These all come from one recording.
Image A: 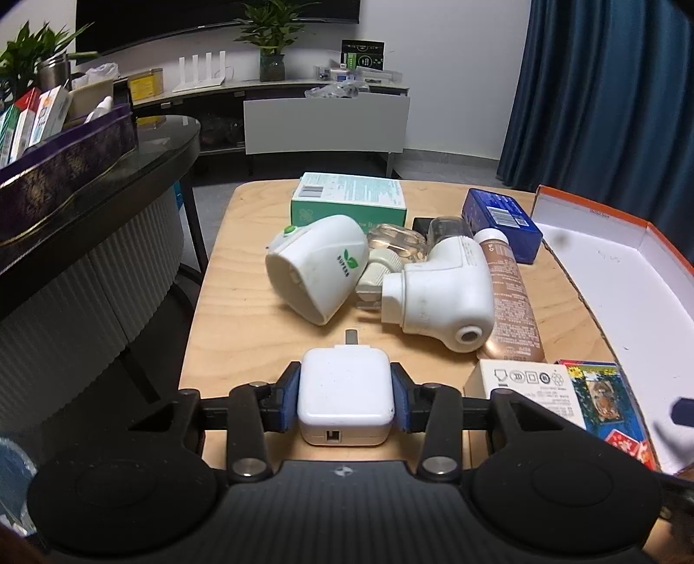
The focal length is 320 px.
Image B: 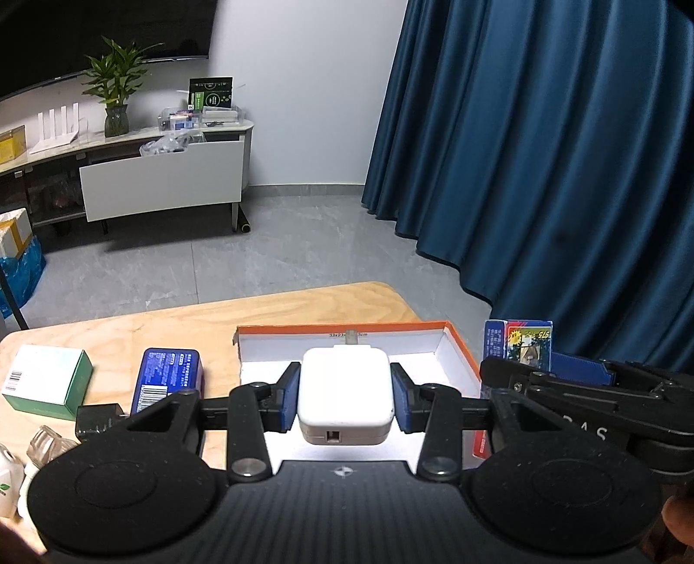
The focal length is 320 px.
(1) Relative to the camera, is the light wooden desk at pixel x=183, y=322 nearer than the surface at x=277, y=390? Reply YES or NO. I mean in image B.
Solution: NO.
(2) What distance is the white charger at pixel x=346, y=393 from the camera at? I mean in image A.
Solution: Roughly 13 centimetres.
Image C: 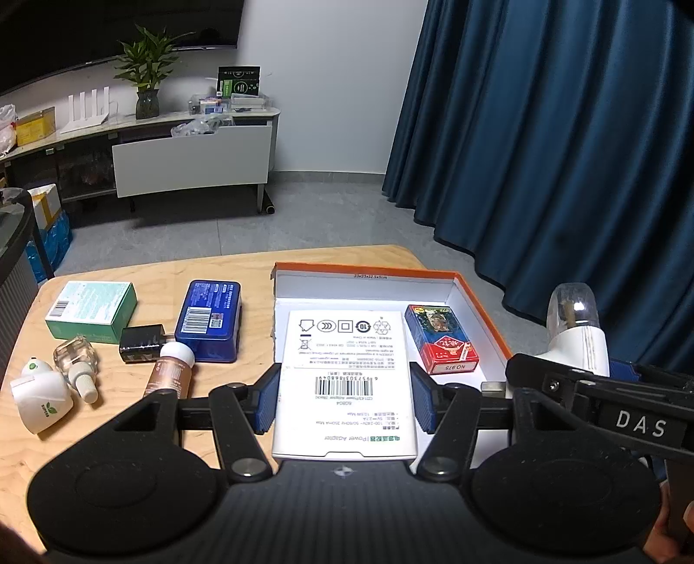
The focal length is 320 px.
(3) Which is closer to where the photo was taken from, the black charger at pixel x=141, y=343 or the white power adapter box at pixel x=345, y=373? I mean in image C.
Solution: The white power adapter box is closest.
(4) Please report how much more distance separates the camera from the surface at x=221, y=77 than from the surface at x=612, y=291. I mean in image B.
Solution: 35 centimetres behind.
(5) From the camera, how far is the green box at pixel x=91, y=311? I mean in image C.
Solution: Somewhere near 26 centimetres.
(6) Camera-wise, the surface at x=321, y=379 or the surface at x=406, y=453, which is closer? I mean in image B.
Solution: I'd say the surface at x=321, y=379.
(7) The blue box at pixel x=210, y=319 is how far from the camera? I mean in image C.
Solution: 28 centimetres.
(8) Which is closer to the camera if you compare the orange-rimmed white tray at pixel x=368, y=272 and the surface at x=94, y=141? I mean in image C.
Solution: The orange-rimmed white tray at pixel x=368, y=272 is closer to the camera.
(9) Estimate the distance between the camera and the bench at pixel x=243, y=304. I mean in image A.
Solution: That's 20 centimetres.
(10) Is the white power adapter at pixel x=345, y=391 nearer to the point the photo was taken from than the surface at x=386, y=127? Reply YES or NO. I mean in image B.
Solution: YES.
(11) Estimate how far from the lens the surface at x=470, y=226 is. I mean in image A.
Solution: Roughly 30 centimetres from the viewpoint.
